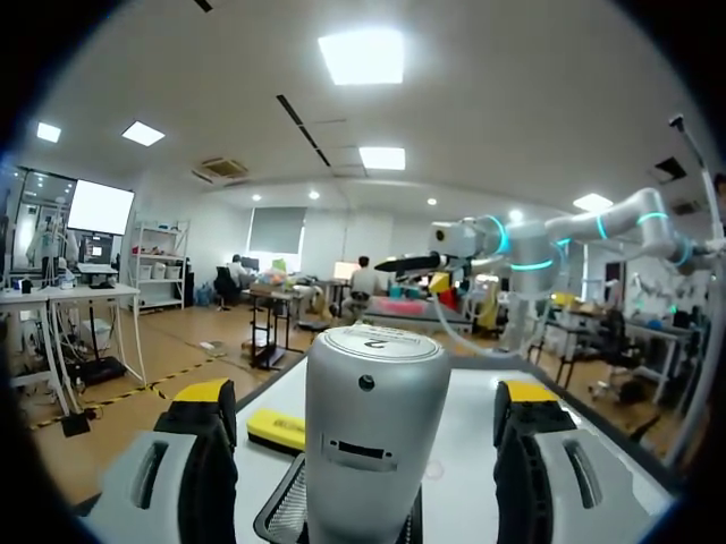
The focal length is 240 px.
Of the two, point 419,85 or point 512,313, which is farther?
point 512,313

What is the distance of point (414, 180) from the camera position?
12.106 ft

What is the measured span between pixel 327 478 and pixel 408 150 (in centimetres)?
326.0

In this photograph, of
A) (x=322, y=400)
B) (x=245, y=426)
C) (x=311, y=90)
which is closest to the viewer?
(x=322, y=400)

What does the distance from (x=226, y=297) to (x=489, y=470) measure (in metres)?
5.255

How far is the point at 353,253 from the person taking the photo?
16.164 ft

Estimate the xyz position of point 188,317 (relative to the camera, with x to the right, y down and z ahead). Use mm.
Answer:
(-2949, 612, 3105)

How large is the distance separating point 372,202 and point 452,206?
160.7 cm

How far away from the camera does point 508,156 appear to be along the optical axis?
237.9 centimetres

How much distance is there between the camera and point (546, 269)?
1.360ft

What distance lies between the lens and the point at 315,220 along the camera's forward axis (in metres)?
4.949

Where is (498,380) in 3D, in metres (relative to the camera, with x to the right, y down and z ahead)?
(0.317, 0.244, 0.490)

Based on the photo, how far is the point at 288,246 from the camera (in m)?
4.967

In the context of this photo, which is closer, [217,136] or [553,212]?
[217,136]

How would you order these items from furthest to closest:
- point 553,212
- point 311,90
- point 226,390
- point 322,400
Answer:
1. point 553,212
2. point 311,90
3. point 226,390
4. point 322,400

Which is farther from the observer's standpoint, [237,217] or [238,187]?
[237,217]

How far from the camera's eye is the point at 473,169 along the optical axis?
294.4 centimetres

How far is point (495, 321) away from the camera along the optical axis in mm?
3933

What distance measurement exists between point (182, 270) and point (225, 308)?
1.228 meters

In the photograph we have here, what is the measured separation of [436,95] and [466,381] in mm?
2289

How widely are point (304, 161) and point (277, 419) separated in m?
3.700

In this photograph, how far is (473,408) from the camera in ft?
1.195

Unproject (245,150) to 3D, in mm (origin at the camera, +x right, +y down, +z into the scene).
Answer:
(-1769, -1877, 2753)
